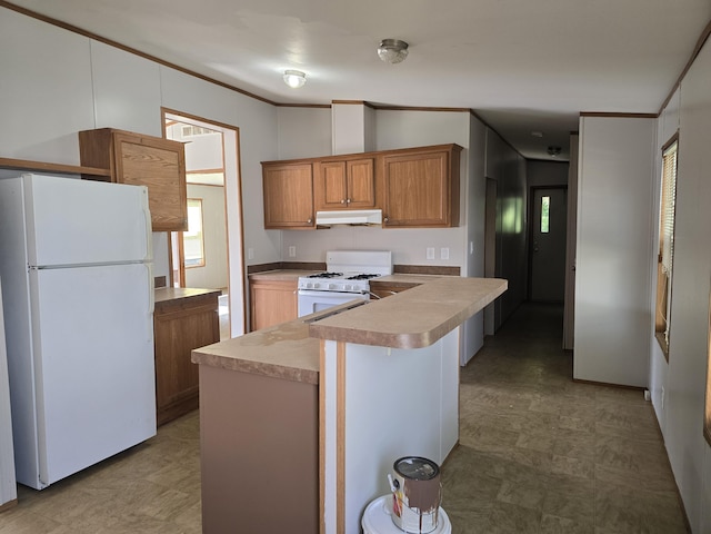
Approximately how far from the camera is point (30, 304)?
2.52 metres

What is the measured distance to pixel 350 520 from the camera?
1765 millimetres

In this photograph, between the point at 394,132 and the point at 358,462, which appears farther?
the point at 394,132

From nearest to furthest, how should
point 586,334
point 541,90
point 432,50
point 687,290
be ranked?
1. point 687,290
2. point 432,50
3. point 541,90
4. point 586,334

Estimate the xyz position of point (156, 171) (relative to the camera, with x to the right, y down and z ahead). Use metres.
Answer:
(-1.46, -0.70, 3.54)

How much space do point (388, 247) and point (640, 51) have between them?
288 cm

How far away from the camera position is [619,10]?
2.02 m

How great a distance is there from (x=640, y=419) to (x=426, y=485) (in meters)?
2.72

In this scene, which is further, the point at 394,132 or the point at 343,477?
the point at 394,132

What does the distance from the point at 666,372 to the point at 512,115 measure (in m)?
2.71

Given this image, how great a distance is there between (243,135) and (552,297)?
6.34 meters

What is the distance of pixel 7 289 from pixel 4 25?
5.09 ft

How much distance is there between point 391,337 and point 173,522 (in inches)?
65.9

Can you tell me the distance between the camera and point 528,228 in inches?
342

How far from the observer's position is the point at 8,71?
2.85 meters

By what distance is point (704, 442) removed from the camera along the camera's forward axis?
1977 mm

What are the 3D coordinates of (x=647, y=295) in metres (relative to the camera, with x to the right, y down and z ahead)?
(2.43, 0.24, 4.02)

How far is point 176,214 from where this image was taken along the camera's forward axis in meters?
3.73

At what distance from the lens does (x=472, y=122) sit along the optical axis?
4656mm

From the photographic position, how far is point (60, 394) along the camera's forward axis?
2607 millimetres

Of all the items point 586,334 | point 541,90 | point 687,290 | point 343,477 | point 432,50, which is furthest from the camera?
point 586,334

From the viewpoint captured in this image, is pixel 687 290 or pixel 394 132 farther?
pixel 394 132

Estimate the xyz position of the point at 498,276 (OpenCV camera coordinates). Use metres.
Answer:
(1.87, 0.12, 6.34)
